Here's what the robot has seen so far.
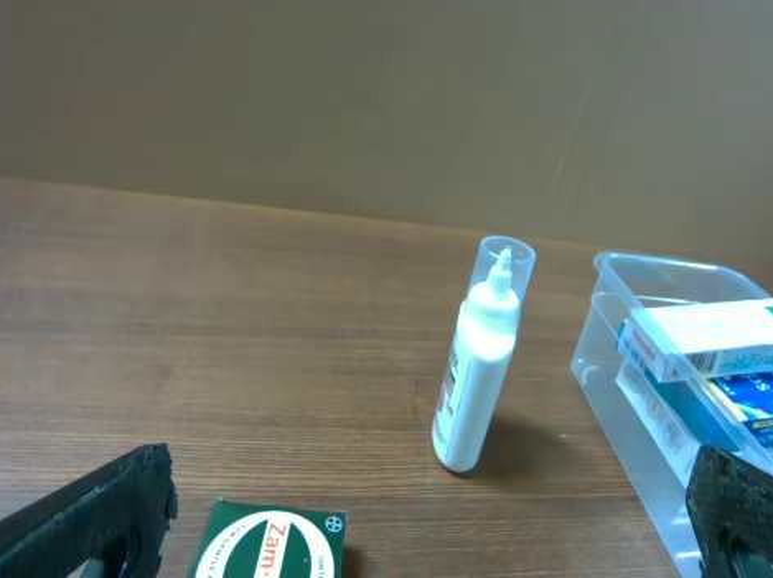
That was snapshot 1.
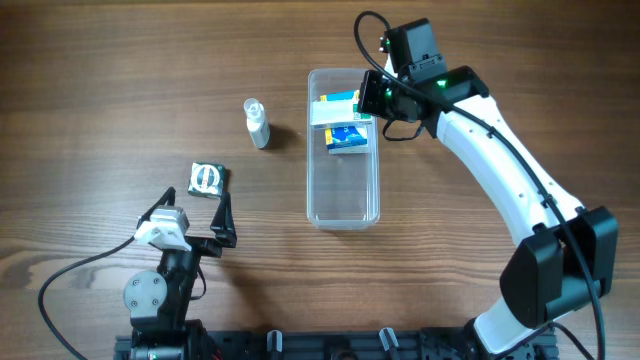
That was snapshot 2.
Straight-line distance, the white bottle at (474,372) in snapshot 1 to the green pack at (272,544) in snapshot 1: 12 cm.
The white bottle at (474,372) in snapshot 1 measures 3 cm across.
